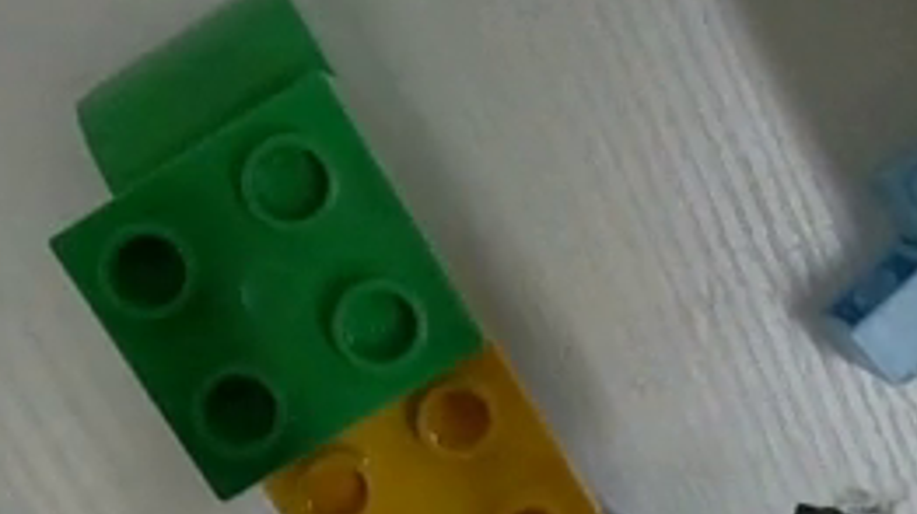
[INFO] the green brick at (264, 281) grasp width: 3.0 centimeters
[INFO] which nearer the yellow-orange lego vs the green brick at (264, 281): the green brick
